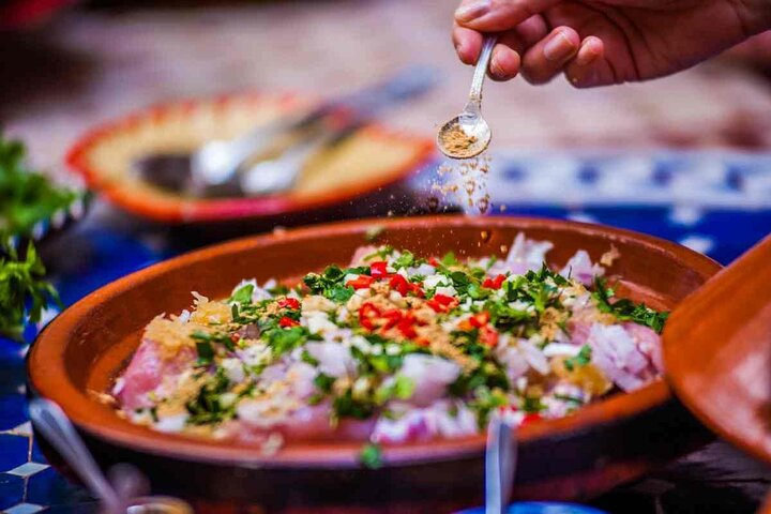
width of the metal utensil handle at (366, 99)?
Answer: 1.9 centimetres
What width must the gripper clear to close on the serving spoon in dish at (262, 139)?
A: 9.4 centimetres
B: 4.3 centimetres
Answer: B
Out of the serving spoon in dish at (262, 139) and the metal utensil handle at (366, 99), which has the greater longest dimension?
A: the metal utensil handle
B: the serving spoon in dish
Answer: B
